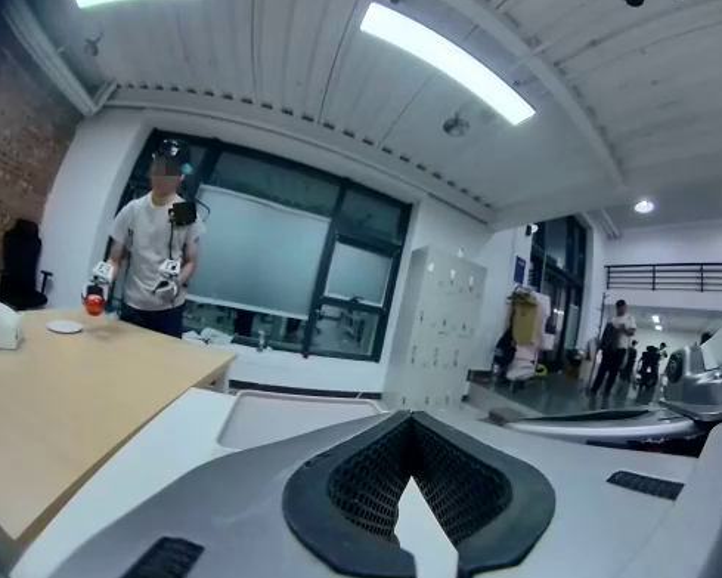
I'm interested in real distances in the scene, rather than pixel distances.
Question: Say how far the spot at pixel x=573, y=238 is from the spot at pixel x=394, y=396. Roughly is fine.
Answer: 6.1 m

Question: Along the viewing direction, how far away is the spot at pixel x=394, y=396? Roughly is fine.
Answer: 2.1 m

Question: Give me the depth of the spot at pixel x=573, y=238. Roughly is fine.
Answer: 4.2 m

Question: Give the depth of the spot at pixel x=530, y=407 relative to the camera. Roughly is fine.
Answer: 1.8 m

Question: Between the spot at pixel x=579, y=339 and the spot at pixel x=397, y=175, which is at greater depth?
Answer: the spot at pixel x=579, y=339

